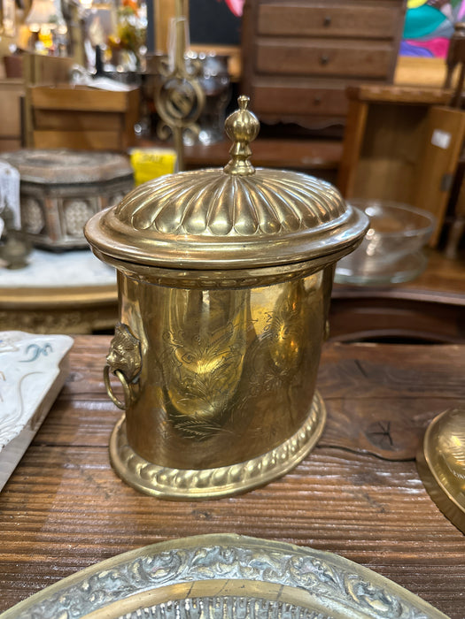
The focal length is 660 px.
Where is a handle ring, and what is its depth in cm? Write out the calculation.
Position in the image: (124, 385)
Edges: (107, 364), (126, 408)
Size in pixels = √((126 − 107)² + (408 − 364)²) = 48 px
Actual size ≈ 2.8 cm
Depth = focal length × actual size / size in pixels = 660 × 2.8 / 48 = 38.5 cm
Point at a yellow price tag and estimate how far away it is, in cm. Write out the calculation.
Position in the image: (151, 164)
Edges: (133, 168), (175, 157)
Size in pixels = √((175 − 133)² + (168 − 157)²) = 43 px
Actual size ≈ 5.9 cm
Depth = focal length × actual size / size in pixels = 660 × 5.9 / 43 = 90.6 cm
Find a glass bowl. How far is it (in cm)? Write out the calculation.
Position in the image: (388, 245)
Edges: (352, 283), (422, 210)
Size in pixels = √((422 − 352)² + (283 − 210)²) = 101 px
Actual size ≈ 14.0 cm
Depth = focal length × actual size / size in pixels = 660 × 14.0 / 101 = 91.5 cm
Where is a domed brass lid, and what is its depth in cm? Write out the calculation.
Position in the image: (228, 216)
Edges: (88, 224), (359, 210)
Size in pixels = √((359 − 88)² + (224 − 210)²) = 271 px
Actual size ≈ 14.4 cm
Depth = focal length × actual size / size in pixels = 660 × 14.4 / 271 = 35.1 cm
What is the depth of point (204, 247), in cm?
32.9
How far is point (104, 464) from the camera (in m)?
0.411
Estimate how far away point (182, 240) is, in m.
0.332
